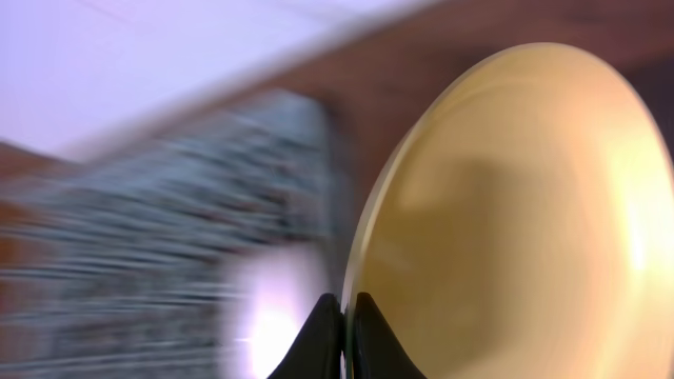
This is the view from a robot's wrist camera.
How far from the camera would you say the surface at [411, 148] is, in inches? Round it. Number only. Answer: 4
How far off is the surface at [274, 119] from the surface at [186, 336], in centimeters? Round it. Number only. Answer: 26
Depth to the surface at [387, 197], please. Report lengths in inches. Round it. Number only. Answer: 4
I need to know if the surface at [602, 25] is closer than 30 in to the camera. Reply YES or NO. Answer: YES
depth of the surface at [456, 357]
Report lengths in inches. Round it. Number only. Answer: 4
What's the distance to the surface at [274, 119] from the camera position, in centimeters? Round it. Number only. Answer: 41
